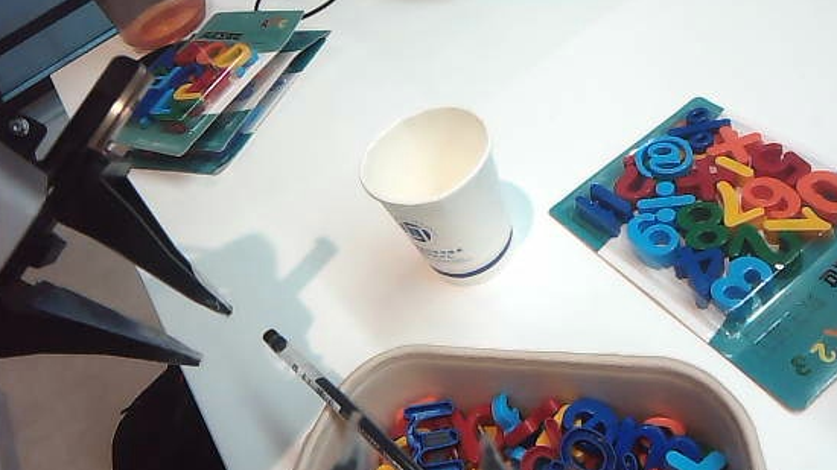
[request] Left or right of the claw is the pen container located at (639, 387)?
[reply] right
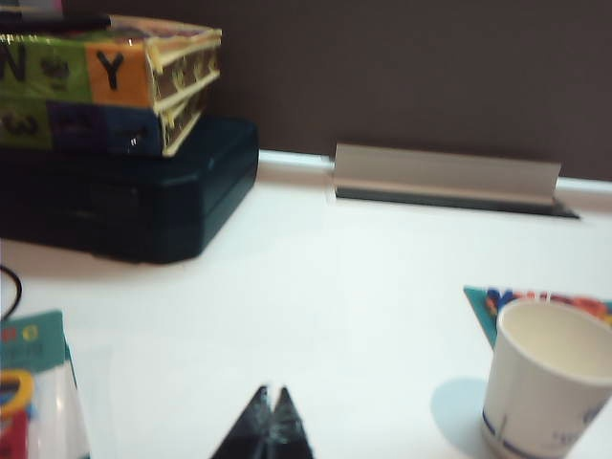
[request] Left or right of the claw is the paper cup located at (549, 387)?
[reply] right
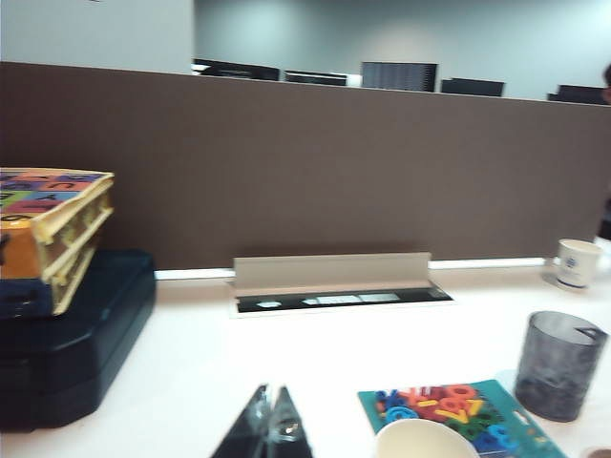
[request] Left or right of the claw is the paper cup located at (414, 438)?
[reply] right
